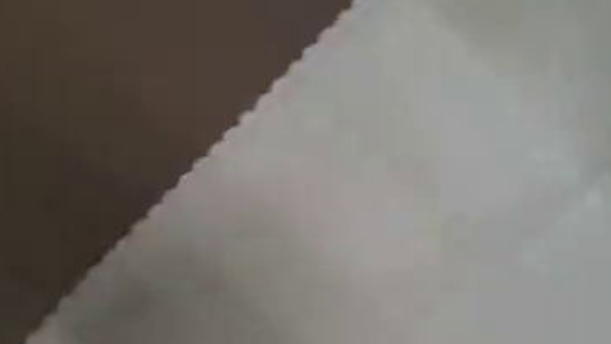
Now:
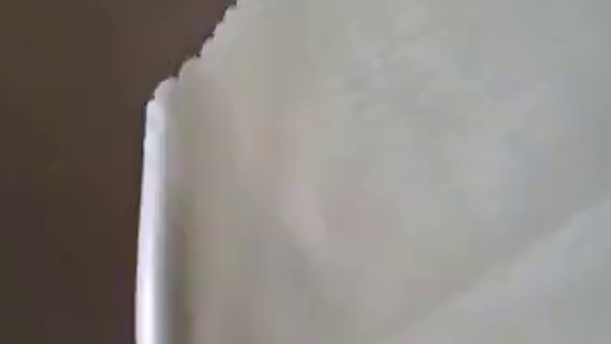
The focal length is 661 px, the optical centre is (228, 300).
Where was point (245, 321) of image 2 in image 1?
out of view
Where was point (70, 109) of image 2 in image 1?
out of view
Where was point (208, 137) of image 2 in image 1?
out of view
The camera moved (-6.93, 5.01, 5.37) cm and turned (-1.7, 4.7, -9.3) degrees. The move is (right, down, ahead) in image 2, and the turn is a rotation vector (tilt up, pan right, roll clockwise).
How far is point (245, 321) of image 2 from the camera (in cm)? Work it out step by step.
Same point in image 1: out of view, so can't triangulate
Depth by eye ≈ 16.3 cm
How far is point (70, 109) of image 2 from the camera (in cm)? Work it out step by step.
Same point in image 1: out of view, so can't triangulate
Depth by eye ≈ 15.1 cm
